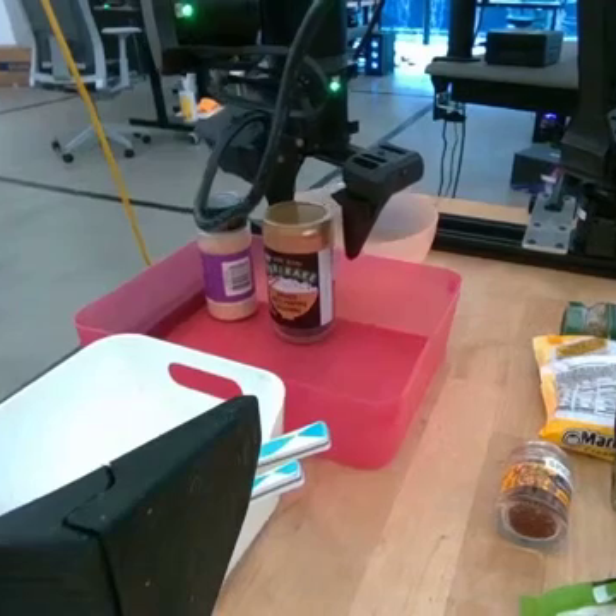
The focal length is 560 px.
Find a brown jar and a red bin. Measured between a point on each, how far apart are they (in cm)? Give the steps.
Brown jar: pixel (300, 266), depth ≈ 45.2 cm
Red bin: pixel (379, 370), depth ≈ 46.1 cm
Gap in the image plane ≈ 10.7 cm
Depth gap = 46.1 - 45.2 = 0.9 cm
Distance = √(gap in the image plane² + depth gap²) = √(10.7² + 0.9²) = 10.7 cm
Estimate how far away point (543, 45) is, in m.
0.942
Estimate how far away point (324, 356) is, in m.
0.477
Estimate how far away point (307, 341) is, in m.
0.488
